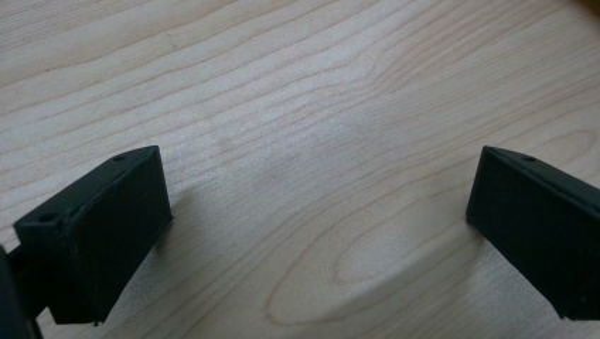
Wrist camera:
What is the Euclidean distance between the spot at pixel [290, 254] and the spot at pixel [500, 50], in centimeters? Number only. 11.6
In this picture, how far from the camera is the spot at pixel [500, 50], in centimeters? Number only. 12.3
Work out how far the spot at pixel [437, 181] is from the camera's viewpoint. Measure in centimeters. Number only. 10.2
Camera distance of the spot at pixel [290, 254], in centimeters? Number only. 9.3
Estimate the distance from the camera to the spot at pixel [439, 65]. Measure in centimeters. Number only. 12.0
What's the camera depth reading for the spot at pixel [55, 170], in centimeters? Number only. 10.1
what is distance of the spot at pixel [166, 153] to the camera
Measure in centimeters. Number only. 10.4
